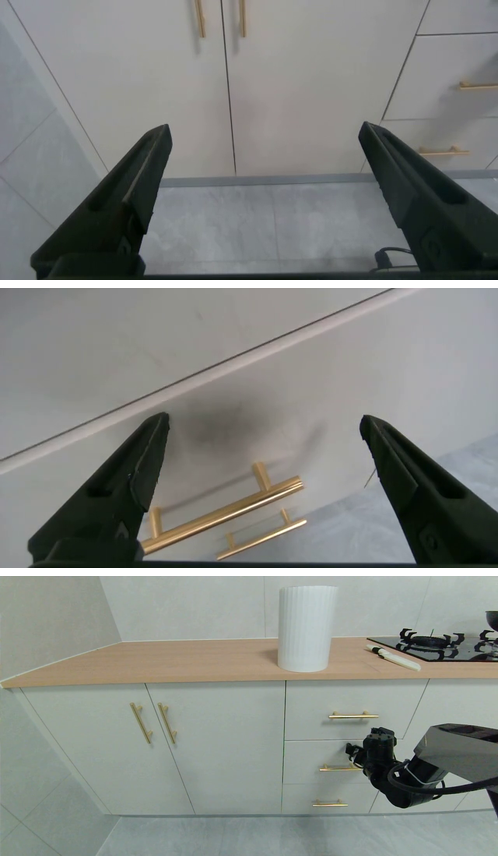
Between pixel (15, 344) and the brass handle seen at (226, 514), the one that comes first in depth is pixel (15, 344).
Between pixel (130, 340) and pixel (185, 424), the one that comes first in depth is pixel (130, 340).
Between pixel (342, 550) and pixel (180, 354), the one that comes first in depth is pixel (180, 354).
The distance separating pixel (342, 550) and the brass handle seen at (226, 514) is roughly 47 centimetres.
As the crow flies, pixel (185, 424) to pixel (21, 404) is 8 centimetres.
Pixel (180, 354) and pixel (15, 344) are 7 centimetres apart.
